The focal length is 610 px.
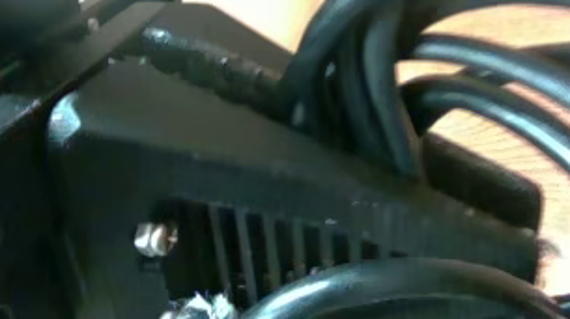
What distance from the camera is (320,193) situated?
9.2cm

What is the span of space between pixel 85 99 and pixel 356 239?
48mm

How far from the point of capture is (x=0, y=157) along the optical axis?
0.087 meters

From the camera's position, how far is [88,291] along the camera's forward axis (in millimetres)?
109

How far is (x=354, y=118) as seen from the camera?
0.320ft

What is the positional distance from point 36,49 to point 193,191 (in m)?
0.048

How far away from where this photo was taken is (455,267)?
93 mm

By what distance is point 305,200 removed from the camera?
3.66 inches

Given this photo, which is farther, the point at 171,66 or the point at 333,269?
the point at 171,66

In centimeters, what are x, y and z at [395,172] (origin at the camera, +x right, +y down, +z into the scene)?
(1.8, 0.2, 9.9)

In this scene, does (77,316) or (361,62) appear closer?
(361,62)

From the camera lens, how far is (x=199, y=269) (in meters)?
0.107

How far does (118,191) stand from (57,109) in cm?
1.6

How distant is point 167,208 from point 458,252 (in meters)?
0.046

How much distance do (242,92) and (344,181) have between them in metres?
0.030

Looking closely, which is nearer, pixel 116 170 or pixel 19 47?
pixel 116 170

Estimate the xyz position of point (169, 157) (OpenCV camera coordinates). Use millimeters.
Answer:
(-17, 0, 90)

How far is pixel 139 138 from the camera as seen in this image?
89 millimetres

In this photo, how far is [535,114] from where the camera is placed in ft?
0.286

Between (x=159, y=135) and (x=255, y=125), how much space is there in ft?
0.052

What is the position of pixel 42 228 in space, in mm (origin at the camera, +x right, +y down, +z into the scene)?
(-40, 11, 98)
